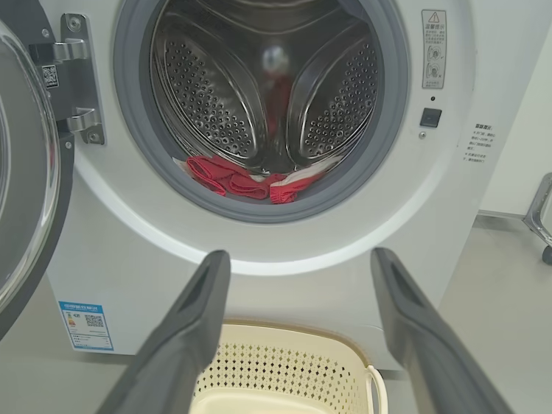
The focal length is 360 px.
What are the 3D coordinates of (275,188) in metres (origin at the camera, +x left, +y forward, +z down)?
(0.000, 0.500, -0.025)

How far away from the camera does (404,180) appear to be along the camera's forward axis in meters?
0.46

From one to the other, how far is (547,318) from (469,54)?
0.74 meters

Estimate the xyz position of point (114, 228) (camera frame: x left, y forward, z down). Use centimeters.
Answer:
(21.2, 48.5, 2.9)

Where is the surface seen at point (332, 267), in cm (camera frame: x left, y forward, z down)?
(-8.0, 50.4, 8.5)

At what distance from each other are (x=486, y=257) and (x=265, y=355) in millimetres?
785

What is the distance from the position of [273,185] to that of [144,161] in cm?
16.9

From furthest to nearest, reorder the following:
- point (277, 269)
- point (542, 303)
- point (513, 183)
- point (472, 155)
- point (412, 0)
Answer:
point (513, 183), point (542, 303), point (277, 269), point (472, 155), point (412, 0)

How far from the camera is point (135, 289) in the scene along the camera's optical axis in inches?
20.83

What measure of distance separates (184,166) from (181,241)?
0.350ft

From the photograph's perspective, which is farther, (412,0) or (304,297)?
(304,297)

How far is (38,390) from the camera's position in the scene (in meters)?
0.56

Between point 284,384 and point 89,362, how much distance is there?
1.094 feet

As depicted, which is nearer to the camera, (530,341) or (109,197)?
(109,197)

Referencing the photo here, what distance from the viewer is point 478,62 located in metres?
0.37

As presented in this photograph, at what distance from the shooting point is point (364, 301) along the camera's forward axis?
1.741 ft

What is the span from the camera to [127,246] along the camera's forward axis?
19.51 inches

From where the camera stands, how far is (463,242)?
477mm

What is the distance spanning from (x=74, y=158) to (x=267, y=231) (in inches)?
9.77

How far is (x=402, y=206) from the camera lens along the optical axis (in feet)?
1.55

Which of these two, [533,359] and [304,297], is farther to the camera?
[533,359]

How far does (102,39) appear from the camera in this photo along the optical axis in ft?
1.32

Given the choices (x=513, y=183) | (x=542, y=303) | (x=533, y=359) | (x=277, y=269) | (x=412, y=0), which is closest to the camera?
(x=412, y=0)
